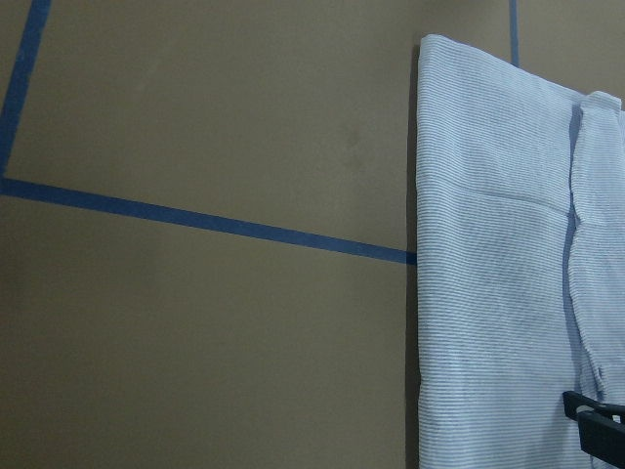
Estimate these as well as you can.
The camera depth at the spot at column 526, row 227 is 40 centimeters.
Between the spot at column 293, row 447 and the spot at column 326, row 206, the one closer to the camera is the spot at column 293, row 447.
The nearer to the camera, of the spot at column 491, row 137 and the spot at column 322, row 344, is the spot at column 322, row 344.
Of the spot at column 125, row 425 and the spot at column 346, row 280, the lower depth value goes to the spot at column 125, row 425.
